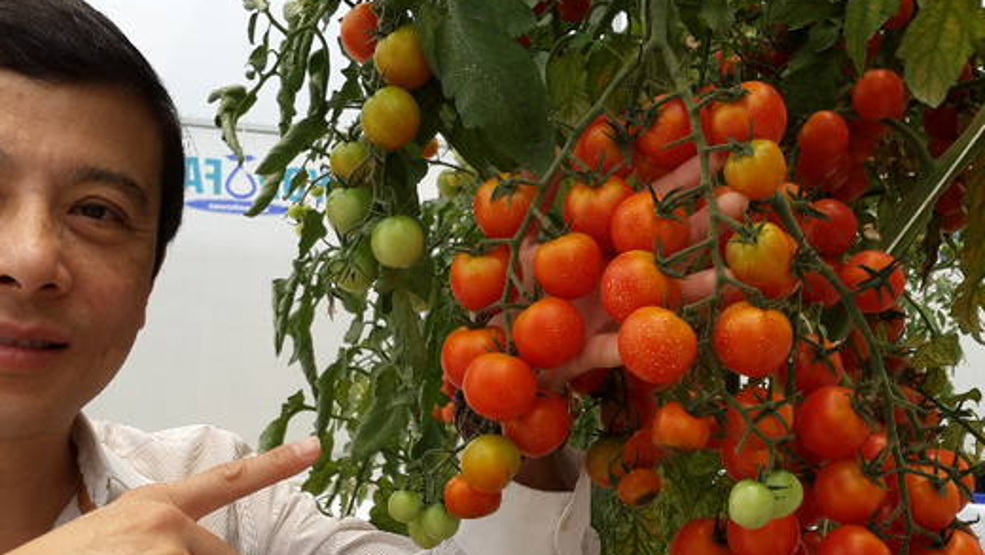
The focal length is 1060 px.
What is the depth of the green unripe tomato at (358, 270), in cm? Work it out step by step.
Edge pixels: (368, 242), (341, 288)
Physical size ≈ 2.6 cm
Size in pixels = √((368 − 341)² + (288 − 242)²) = 53 px
Depth = focal length × physical size / size in pixels = 1060 × 2.6 / 53 = 52.0 cm
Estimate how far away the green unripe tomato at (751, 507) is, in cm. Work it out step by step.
Edge pixels: (751, 479), (751, 529)
Physical size ≈ 2.1 cm
Size in pixels = 529 − 479 = 50 px
Depth = focal length × physical size / size in pixels = 1060 × 2.1 / 50 = 44.5 cm
